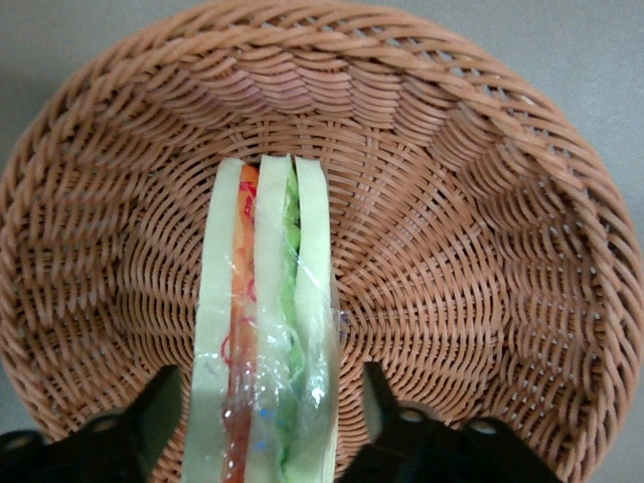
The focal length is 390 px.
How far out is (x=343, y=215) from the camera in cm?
19.3

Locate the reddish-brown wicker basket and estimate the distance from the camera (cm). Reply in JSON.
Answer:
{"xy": [484, 230], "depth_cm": 18.8}

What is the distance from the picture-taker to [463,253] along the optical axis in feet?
0.635

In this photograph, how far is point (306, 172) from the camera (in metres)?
0.163

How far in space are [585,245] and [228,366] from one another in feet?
0.454

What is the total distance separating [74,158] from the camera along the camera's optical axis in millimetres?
168

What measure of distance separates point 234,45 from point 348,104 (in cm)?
5.2

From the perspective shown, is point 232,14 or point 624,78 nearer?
point 232,14

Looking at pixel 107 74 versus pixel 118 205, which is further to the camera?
pixel 118 205

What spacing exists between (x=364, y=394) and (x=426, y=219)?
87 millimetres

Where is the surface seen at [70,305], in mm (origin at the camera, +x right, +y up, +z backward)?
(-136, -31, -208)

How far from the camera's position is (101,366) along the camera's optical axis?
225 mm

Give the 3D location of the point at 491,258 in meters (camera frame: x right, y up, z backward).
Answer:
(0.082, -0.006, -0.192)

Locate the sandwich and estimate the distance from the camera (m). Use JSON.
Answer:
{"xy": [264, 333], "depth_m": 0.137}

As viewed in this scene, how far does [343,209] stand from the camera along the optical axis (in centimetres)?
19.1

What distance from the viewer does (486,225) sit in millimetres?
187

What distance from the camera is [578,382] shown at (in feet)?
0.560

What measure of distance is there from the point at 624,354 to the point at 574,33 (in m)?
0.138

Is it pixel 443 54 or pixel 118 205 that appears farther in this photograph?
pixel 118 205
